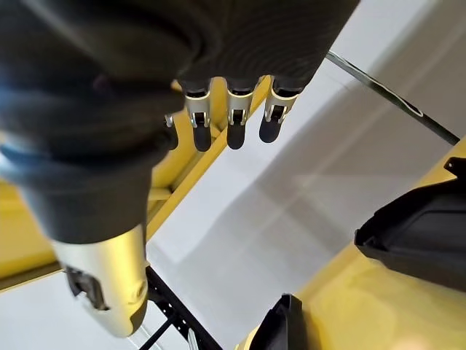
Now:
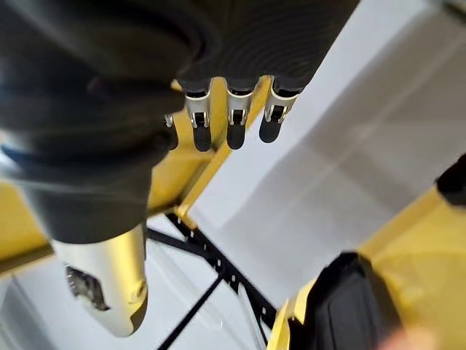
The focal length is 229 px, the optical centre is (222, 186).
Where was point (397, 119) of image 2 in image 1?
[334, 172]
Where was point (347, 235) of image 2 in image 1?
[294, 275]
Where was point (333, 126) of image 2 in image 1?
[282, 173]
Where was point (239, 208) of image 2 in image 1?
[195, 245]
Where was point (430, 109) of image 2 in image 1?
[361, 166]
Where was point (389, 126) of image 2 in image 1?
[328, 178]
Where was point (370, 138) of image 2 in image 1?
[313, 186]
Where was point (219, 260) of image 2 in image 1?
[170, 304]
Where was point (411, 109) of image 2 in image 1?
[345, 164]
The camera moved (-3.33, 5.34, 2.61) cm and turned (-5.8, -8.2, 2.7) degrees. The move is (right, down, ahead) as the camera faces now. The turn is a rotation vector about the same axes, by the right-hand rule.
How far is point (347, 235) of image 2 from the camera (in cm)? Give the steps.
Same point in image 1: (294, 275)
Lens distortion: small
Without the rotation = (294, 275) rotated by (5.8, 8.2, -2.7) degrees = (333, 249)
Parallax in x = 333 - 347 = -14 px
Pixels from centre = 333 - 222 = 111 px
Depth = (focal length * move right - pixels from centre * move ahead) / parallax = (229 * (-3.33) - 111 * 2.61) / (-14) = (-762.57 - 289.71) / (-14) = -1052.28 / (-14) = 75.2 cm
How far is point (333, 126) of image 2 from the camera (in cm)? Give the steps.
Same point in image 1: (282, 173)
Lens distortion: small
Without the rotation = (282, 173) rotated by (5.8, 8.2, -2.7) degrees = (318, 144)
Parallax in y = 144 - 126 = 18 px
Pixels from centre = 144 - 186 = -42 px
Depth = (focal length * move down - pixels from centre * move ahead) / parallax = (229 * 5.34 - (-42) * 2.61) / 18 = (1222.86 - (-109.62)) / 18 = 1332.48 / 18 = 74.0 cm
